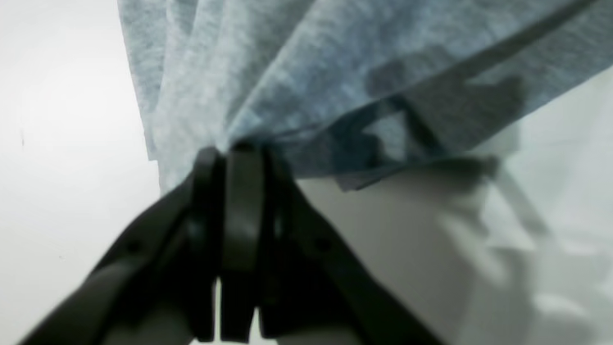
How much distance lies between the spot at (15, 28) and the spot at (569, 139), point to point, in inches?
13.2
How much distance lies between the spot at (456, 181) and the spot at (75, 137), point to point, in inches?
9.8
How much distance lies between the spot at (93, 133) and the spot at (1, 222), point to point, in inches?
5.8
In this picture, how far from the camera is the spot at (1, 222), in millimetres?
350
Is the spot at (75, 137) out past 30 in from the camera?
no
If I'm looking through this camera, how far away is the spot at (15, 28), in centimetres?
28.5
